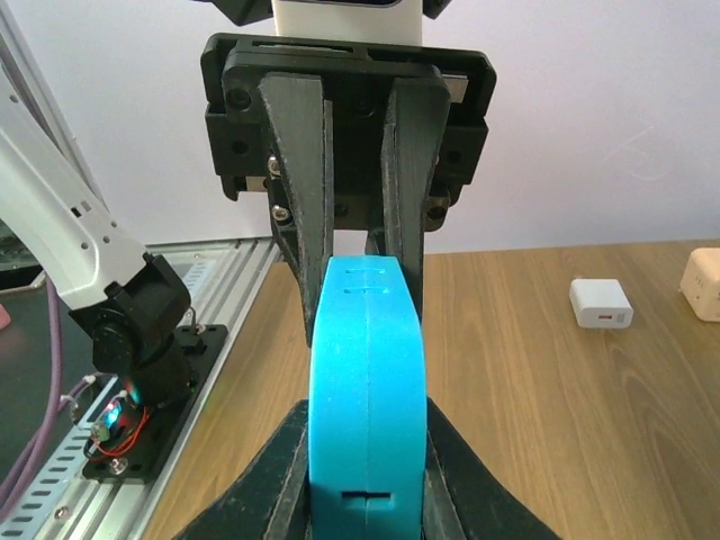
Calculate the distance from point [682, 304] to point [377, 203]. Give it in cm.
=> About 45.9cm
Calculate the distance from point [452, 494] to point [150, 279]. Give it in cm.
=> About 37.9cm
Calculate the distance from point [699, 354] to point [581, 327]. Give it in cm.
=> About 10.4cm
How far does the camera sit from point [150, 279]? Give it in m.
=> About 0.388m
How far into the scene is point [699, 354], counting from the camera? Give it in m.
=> About 0.415m
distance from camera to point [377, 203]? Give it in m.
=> About 0.174m
